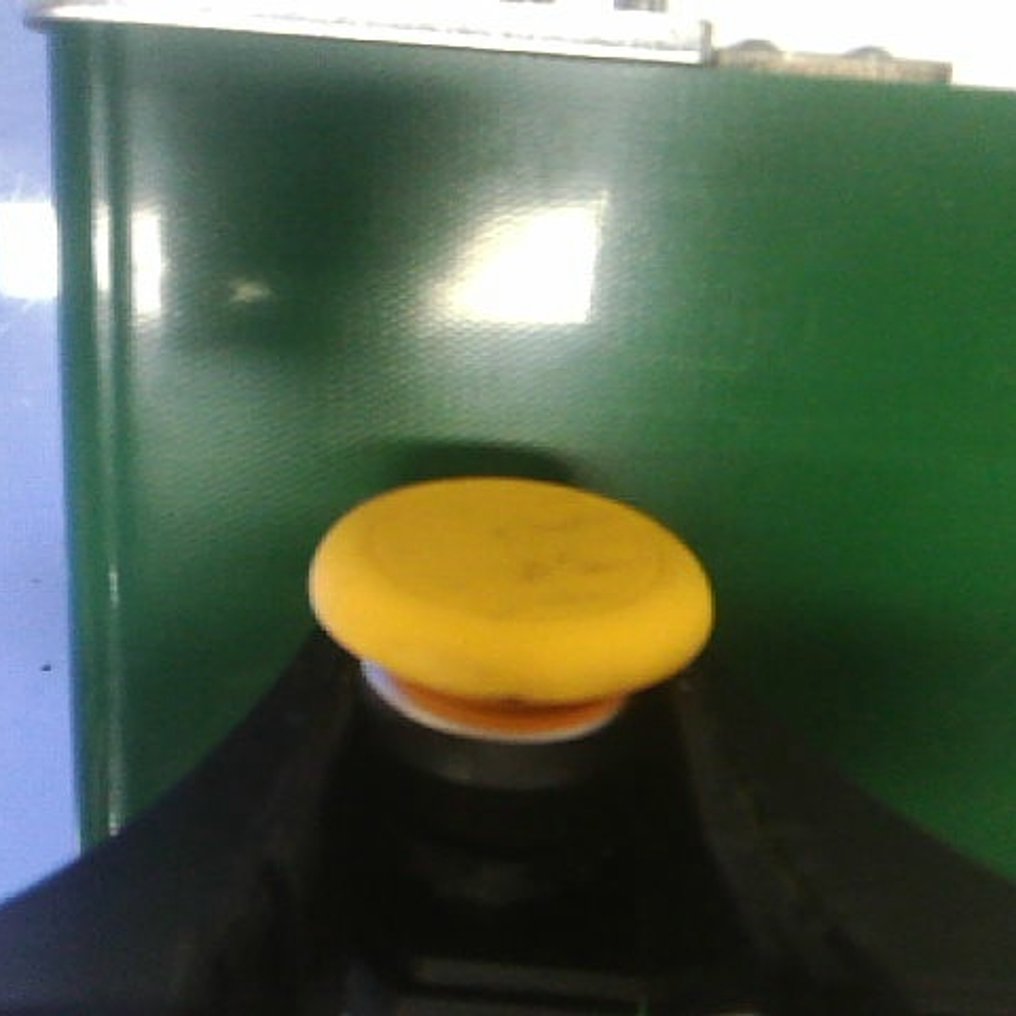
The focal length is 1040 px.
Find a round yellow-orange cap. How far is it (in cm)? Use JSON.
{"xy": [483, 587], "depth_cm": 10.0}
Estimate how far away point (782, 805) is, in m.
0.076
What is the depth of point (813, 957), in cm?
5.7
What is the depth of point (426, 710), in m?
0.096
